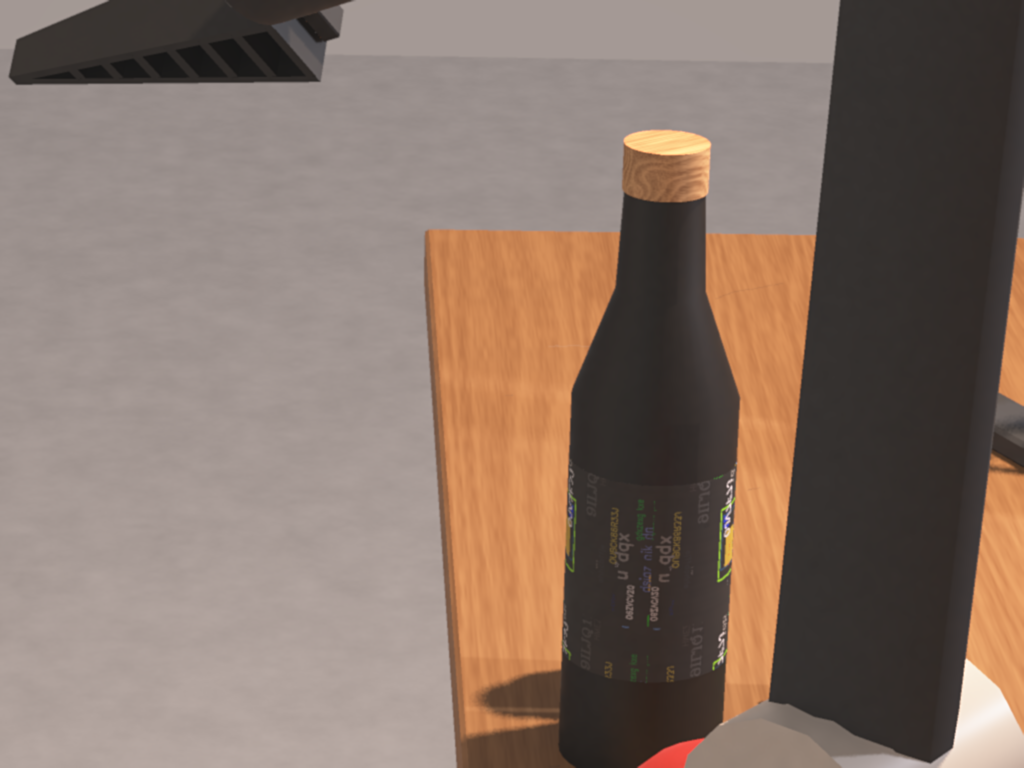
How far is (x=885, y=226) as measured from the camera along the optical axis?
0.872 metres

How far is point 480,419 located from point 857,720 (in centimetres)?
80.2

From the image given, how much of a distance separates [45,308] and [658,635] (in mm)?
3387

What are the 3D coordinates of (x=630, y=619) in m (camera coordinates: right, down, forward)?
(0.042, 0.083, 1.341)

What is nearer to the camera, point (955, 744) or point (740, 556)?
point (955, 744)

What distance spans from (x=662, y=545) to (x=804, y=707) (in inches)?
16.11

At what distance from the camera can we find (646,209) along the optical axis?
130.6cm

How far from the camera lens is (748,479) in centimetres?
164.9

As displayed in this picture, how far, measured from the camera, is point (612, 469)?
52.16 inches

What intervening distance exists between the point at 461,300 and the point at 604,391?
1.801ft

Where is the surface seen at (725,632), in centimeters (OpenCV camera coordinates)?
(7.7, 8.9, 136.4)

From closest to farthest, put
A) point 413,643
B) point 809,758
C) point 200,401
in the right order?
point 809,758 → point 413,643 → point 200,401

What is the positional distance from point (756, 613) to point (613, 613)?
17.9 cm

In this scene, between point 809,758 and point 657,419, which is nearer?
point 809,758

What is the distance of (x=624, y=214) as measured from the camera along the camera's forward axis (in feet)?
4.316

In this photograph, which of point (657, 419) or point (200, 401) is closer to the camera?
point (657, 419)

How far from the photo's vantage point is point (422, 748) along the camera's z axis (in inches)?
138.47

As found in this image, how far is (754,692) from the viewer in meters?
1.439

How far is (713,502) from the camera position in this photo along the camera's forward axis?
4.376 feet

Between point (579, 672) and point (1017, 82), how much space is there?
0.533 metres

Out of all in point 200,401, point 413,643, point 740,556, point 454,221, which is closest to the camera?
point 740,556

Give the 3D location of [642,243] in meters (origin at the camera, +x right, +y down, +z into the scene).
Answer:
(0.045, -0.049, 1.310)

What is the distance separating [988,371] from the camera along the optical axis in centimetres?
89.2
